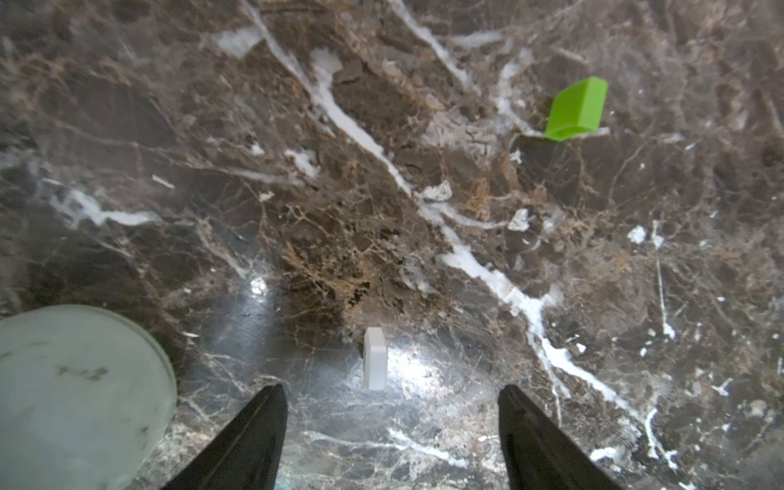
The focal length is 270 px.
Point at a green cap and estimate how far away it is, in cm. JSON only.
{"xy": [578, 104], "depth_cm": 10.0}
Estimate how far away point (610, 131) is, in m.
0.120
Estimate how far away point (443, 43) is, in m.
0.103
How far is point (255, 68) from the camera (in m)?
0.095
